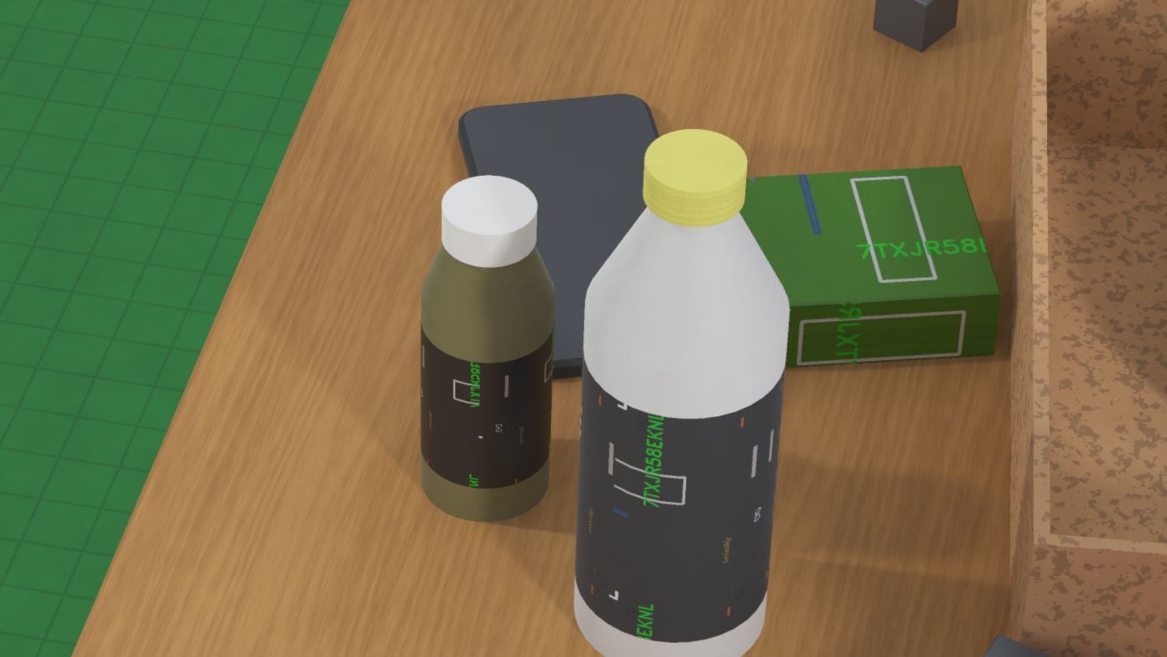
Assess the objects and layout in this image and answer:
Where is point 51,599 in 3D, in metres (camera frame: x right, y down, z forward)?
(-0.330, 0.168, 2.496)

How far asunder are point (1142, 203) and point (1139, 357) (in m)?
0.086

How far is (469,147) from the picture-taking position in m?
1.461

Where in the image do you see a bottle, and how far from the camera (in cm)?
[680, 417], 119.9 cm

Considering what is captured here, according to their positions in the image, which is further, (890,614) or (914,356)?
(914,356)

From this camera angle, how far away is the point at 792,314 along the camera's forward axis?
1.368 meters

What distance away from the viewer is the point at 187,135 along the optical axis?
2.858 m

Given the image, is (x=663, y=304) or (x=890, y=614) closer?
(x=663, y=304)

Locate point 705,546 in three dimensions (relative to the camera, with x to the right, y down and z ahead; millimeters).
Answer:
(37, 67, 1235)

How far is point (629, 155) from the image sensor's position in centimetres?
146.0

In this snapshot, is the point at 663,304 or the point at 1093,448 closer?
the point at 663,304

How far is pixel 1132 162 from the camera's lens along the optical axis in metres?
1.474

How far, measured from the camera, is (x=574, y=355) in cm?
137.4

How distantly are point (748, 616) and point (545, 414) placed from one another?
98 mm

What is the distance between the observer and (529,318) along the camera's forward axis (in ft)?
4.175

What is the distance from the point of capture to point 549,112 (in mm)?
1478

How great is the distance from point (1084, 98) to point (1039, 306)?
191 mm

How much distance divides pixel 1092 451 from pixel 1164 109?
17.3 centimetres
